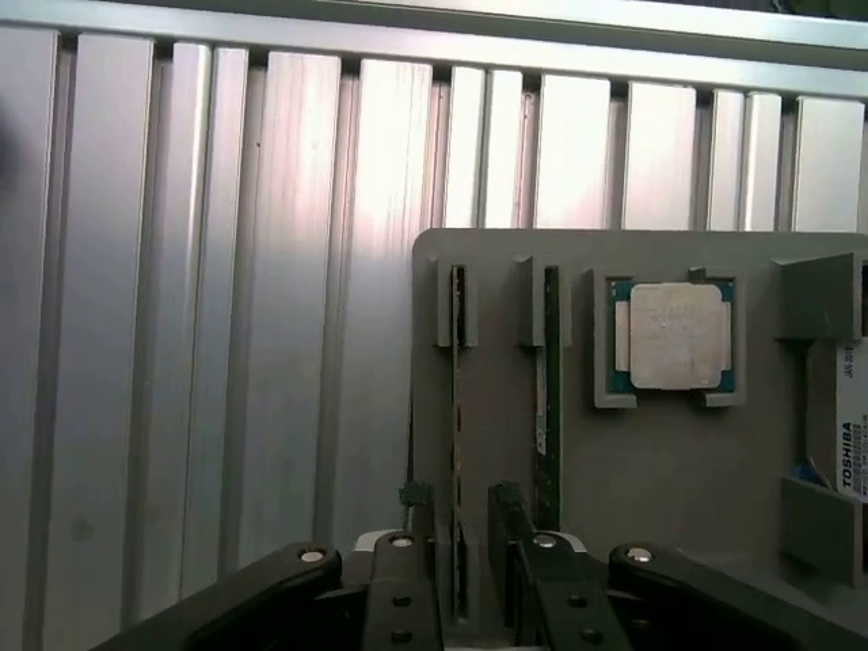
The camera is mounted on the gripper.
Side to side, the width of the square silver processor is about 0.048 m.
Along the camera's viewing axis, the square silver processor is 0.217 m out.
